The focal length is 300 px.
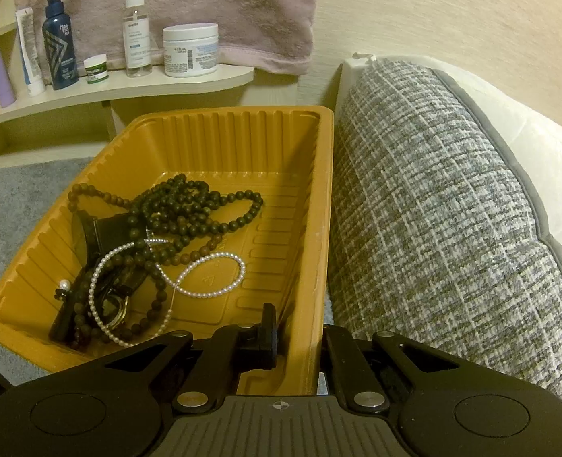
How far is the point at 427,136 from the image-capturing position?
17.2 cm

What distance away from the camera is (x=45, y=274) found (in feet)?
0.519

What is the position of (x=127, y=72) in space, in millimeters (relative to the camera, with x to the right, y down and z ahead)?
(-182, -186, 289)

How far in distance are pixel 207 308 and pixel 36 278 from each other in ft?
0.394

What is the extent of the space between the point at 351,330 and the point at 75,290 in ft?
0.622

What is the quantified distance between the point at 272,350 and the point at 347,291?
120 mm

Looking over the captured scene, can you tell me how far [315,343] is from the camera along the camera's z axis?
0.306 ft

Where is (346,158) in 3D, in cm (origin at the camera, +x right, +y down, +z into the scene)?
(5.1, -5.5, 23.0)

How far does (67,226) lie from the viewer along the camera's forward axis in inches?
7.16

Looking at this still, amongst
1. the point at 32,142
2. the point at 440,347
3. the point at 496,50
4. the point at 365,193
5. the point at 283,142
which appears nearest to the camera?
the point at 440,347

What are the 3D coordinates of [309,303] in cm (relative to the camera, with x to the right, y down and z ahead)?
(1.0, 2.7, 10.5)

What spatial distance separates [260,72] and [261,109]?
0.115 m

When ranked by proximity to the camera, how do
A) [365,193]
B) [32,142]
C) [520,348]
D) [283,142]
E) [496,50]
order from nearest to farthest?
[520,348] → [365,193] → [283,142] → [496,50] → [32,142]

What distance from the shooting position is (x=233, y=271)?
0.706 feet

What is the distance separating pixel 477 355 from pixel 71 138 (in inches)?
21.12

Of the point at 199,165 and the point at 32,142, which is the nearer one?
the point at 199,165

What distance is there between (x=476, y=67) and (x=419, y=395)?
487 millimetres

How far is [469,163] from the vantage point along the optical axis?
15.2 cm

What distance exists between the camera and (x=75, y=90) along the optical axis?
0.275m

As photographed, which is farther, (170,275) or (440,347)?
(170,275)

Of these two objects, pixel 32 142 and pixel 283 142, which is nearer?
pixel 283 142

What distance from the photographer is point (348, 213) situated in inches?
8.36

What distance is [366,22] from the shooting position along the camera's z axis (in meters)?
0.316
